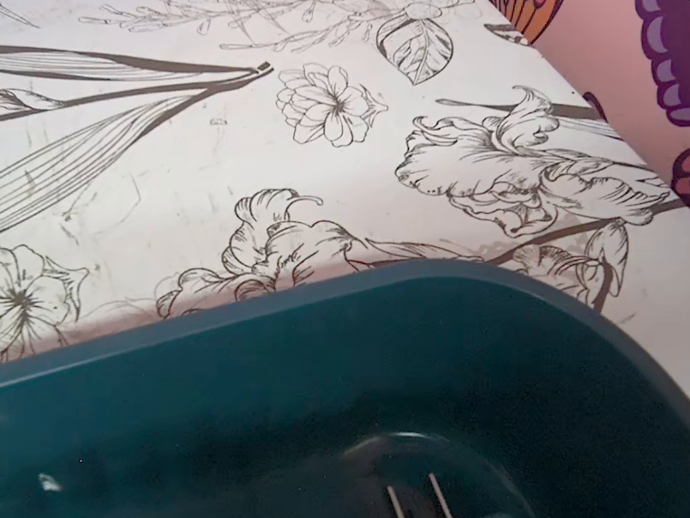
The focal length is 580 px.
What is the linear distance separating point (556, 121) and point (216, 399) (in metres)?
0.26

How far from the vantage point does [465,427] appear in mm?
191

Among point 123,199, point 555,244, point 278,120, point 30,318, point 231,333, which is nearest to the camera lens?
point 231,333

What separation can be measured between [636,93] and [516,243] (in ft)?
0.52

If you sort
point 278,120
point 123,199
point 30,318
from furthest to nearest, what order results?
1. point 278,120
2. point 123,199
3. point 30,318

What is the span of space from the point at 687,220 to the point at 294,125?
0.20 meters

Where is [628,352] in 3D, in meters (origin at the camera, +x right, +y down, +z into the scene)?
(0.068, 0.021, 0.149)

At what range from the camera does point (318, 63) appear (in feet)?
1.11

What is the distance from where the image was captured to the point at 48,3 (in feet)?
1.12

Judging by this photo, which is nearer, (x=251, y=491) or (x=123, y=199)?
(x=251, y=491)

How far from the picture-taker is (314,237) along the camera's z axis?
254 millimetres

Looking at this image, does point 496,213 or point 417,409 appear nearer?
point 417,409

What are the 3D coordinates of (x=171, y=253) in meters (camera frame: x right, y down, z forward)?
(-0.074, -0.002, 0.237)

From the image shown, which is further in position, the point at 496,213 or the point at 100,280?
the point at 496,213

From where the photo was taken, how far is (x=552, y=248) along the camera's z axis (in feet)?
0.89

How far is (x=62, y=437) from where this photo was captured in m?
0.14

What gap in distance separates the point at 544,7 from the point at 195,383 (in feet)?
1.24

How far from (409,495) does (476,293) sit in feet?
0.21

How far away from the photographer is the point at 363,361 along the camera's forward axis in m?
0.17

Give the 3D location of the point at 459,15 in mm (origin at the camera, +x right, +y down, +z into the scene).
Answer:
(75, -153, 395)

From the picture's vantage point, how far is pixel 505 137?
31.7cm

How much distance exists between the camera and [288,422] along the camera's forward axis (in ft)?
0.56

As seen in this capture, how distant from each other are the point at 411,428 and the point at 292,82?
0.20 metres
